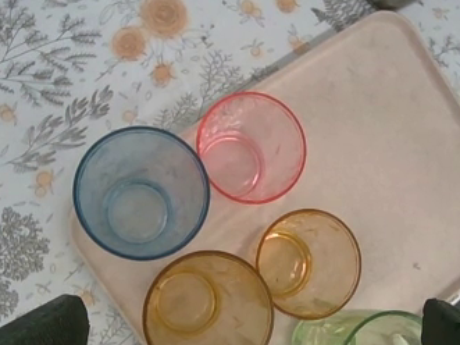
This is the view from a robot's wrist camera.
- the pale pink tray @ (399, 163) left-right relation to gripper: Right.
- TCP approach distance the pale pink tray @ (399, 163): 12.5 in.
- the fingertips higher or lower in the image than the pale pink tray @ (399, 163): Lower.
